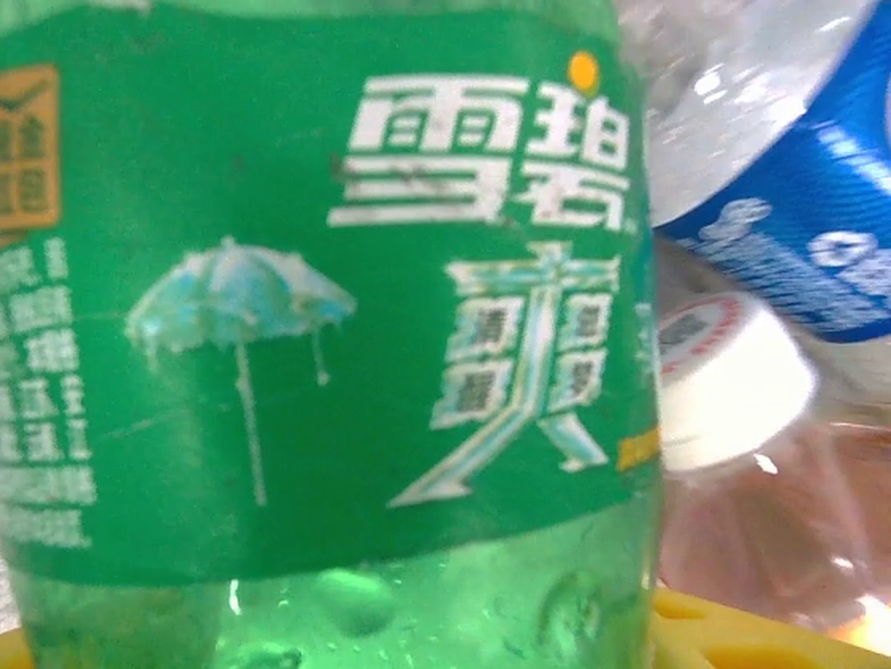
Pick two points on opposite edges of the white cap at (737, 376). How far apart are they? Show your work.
Real span: about 2.6 cm
Endpoints: (736, 293), (739, 453)
Span in pixels = sqrt((739 - 736)^2 + (453 - 293)^2) = 160 px
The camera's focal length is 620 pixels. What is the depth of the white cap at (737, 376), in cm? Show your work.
Depth = focal length * real span / span in pixels = 620 * 2.6 / 160 = 10.1 cm
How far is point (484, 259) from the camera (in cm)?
5.0
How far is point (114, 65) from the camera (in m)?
0.05
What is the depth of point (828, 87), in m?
0.08
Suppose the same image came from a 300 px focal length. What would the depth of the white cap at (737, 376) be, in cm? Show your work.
Depth = focal length * real span / span in pixels = 300 * 2.6 / 160 = 4.9 cm
